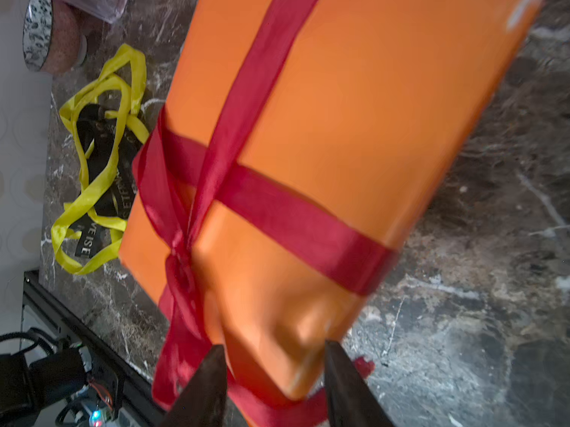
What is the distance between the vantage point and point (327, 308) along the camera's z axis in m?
0.096

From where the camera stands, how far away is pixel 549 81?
150 mm

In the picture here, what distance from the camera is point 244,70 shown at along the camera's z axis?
11.2cm

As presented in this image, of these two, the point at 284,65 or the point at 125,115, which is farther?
the point at 125,115

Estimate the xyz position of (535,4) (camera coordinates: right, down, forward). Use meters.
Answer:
(0.069, -0.054, 0.072)

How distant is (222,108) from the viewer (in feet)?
0.391

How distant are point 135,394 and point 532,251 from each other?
0.448 m

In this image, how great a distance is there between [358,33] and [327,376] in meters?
0.113

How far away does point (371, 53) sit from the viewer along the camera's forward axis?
0.088 m

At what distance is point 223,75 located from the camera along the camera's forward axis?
0.119 metres

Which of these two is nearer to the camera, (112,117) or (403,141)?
(403,141)

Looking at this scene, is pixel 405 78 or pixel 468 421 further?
pixel 468 421

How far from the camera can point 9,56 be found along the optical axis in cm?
46.7

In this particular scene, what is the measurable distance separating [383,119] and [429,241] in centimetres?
12.1

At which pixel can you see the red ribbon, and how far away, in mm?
[184, 261], 124 mm

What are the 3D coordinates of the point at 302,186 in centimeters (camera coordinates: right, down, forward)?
(0.7, -1.0, 10.0)

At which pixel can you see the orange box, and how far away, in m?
(366,104), 0.089 m

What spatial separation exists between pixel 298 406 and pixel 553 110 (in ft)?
0.653

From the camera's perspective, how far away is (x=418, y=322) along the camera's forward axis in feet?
0.594
